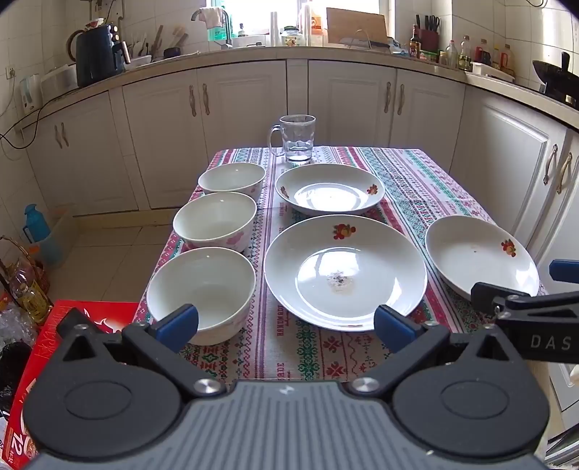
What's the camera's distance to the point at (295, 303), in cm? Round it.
27
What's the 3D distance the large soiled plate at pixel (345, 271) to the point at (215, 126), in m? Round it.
1.00
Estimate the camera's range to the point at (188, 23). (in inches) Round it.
42
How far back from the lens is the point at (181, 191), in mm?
1267
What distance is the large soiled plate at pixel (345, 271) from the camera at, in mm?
316
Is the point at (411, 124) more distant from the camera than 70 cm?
yep
